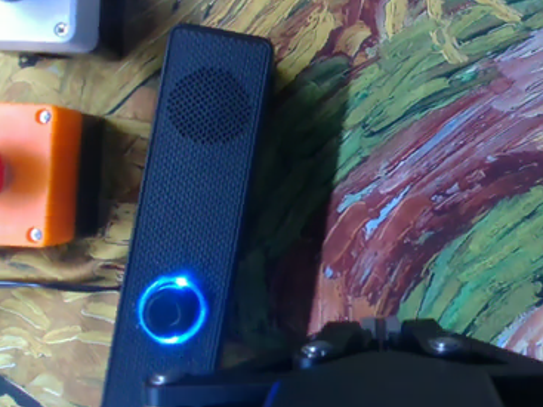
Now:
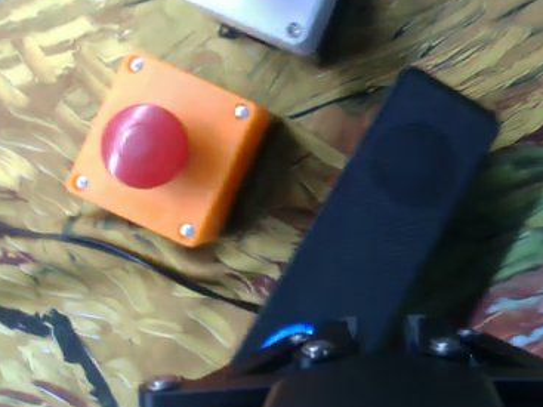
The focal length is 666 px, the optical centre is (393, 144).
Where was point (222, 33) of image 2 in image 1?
[22, 63]
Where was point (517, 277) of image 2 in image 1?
[352, 173]
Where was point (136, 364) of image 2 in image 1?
[55, 374]
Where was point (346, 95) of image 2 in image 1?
[149, 75]
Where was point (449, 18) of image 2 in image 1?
out of view
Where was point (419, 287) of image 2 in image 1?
[274, 213]
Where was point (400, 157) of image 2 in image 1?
[195, 104]
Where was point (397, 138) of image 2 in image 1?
[187, 89]
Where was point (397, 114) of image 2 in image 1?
[179, 69]
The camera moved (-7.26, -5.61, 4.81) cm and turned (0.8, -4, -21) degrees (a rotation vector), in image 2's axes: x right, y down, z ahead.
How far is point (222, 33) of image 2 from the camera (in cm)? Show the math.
In image 1: (22, 63)
Lens distortion: small
Without the rotation = (22, 63) rotated by (-0.8, 4, 21) degrees = (130, -40)
Disparity in x = 130 - 222 = -92 px
Pixels from centre = 130 - 393 = -263 px
Depth = (focal length · move right - pixels from centre · move ahead) / disparity = (666 · (-7.26) - (-263) · 4.81) / (-92) = (-4835.16 - (-1265.03)) / (-92) = -3570.13 / (-92) = 38.8 cm
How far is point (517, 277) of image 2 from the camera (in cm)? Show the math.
In image 1: (352, 173)
Lens distortion: small
Without the rotation = (352, 173) rotated by (-0.8, 4, 21) degrees = (388, 174)
Disparity in x = 388 - 517 = -129 px
Pixels from centre = 388 - 393 = -5 px
Depth = (focal length · move right - pixels from centre · move ahead) / disparity = (666 · (-7.26) - (-5) · 4.81) / (-129) = (-4835.16 - (-24.05)) / (-129) = -4811.11 / (-129) = 37.3 cm
